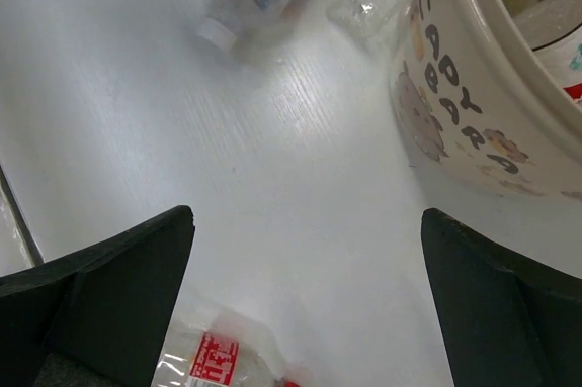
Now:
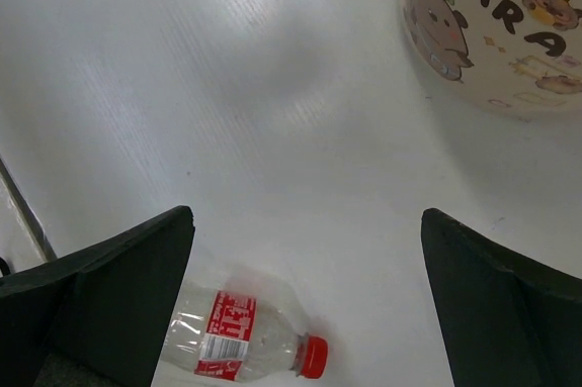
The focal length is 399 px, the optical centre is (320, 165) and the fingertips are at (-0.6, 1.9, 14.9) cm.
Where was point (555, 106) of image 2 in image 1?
[519, 196]
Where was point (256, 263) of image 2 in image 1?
[243, 304]
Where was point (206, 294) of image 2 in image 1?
[193, 336]
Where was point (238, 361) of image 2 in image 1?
out of view
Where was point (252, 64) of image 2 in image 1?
[253, 121]
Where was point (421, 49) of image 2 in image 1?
[406, 127]
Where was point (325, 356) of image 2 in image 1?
out of view
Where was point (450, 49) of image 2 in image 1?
[430, 139]
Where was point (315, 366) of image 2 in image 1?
out of view
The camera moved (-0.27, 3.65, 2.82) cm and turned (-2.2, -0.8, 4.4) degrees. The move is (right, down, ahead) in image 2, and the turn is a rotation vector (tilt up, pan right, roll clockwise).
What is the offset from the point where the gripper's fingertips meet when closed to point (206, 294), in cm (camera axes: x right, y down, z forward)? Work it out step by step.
In image 1: (193, 336)
Lens distortion: small
Corrected for the turn = (193, 336) rotated by (2.2, 0.8, -4.4) degrees = (214, 326)
Parallax in y = 326 − 294 = 32 px
Pixels from centre = 326 − 165 = 161 px
Depth = (focal length × move down − pixels from centre × move ahead) ÷ parallax = (399 × 3.65 − 161 × 2.82) ÷ 32 = (1456.35 − 454.02) ÷ 32 = 1002.33 ÷ 32 = 31.3 cm
Right of the camera = (x − centre x) × depth ÷ focal length = (206 − 320) × 31.3 ÷ 399 = -8.9 cm
Down from the camera = (y − centre y) × depth ÷ focal length = (294 − 165) × 31.3 ÷ 399 = 10.1 cm
From the fingertips = (right, down, depth) − fingertips = (-8.9, 10.1, 31.3) − (-0.6, 1.9, 14.9) = (-8.3, 8.2, 16.4) cm
Is that point where the fingertips would close? no
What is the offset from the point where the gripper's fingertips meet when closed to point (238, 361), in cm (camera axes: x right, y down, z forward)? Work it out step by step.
In image 1: out of view, so can't triangulate
Depth by eye ≈ 27.8 cm
Right of the camera ≈ -5.8 cm
Down from the camera ≈ 13.8 cm
From the fingertips = (right, down, depth) − fingertips = (-5.8, 13.8, 27.8) − (-0.6, 1.9, 14.9) = (-5.2, 11.9, 12.9) cm
Is that point where the fingertips would close? no
